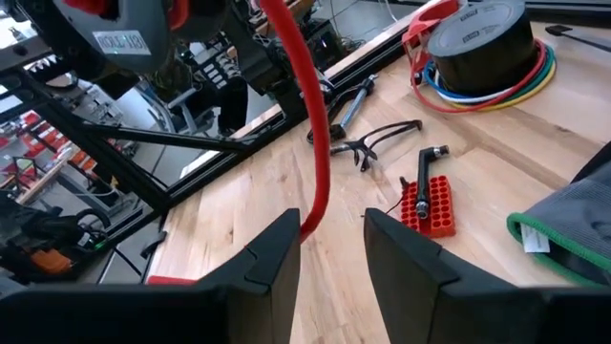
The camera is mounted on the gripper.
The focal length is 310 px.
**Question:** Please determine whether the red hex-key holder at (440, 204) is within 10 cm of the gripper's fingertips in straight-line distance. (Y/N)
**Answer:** N

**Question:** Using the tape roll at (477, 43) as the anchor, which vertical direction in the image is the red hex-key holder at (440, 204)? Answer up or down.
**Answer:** down

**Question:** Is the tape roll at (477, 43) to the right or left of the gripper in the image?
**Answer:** right

